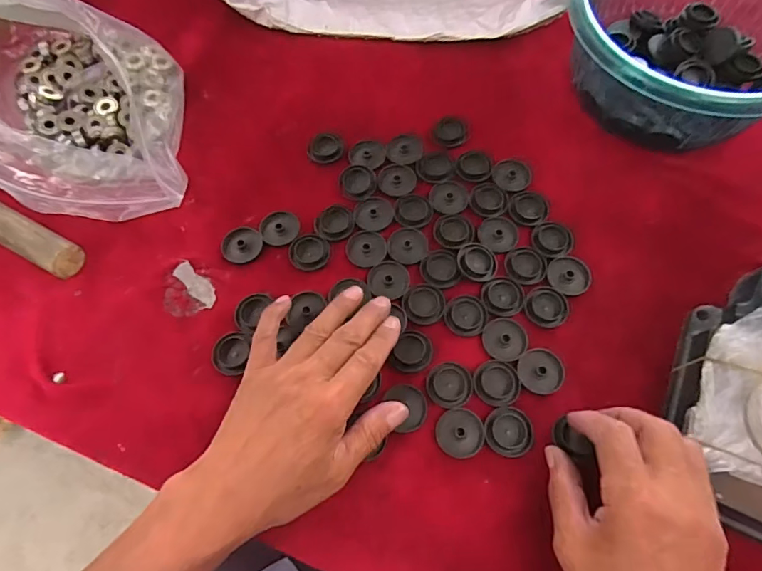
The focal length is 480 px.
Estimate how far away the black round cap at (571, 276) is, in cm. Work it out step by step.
Opposite edges: (546, 275), (591, 275)
Real size ≈ 3.6 cm
Apparent size = 591 - 546 = 45 px
Depth = focal length · real size / apparent size = 480 · 3.6 / 45 = 38.4 cm
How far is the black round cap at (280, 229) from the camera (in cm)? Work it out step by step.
Opposite edges: (259, 228), (300, 228)
Real size ≈ 3.4 cm
Apparent size = 300 - 259 = 41 px
Depth = focal length · real size / apparent size = 480 · 3.4 / 41 = 39.8 cm
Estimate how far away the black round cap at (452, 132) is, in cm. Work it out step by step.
Opposite edges: (431, 132), (468, 132)
Real size ≈ 3.3 cm
Apparent size = 468 - 431 = 37 px
Depth = focal length · real size / apparent size = 480 · 3.3 / 37 = 42.8 cm
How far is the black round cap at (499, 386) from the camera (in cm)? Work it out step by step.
Opposite edges: (473, 384), (520, 384)
Real size ≈ 3.4 cm
Apparent size = 520 - 473 = 47 px
Depth = focal length · real size / apparent size = 480 · 3.4 / 47 = 34.7 cm
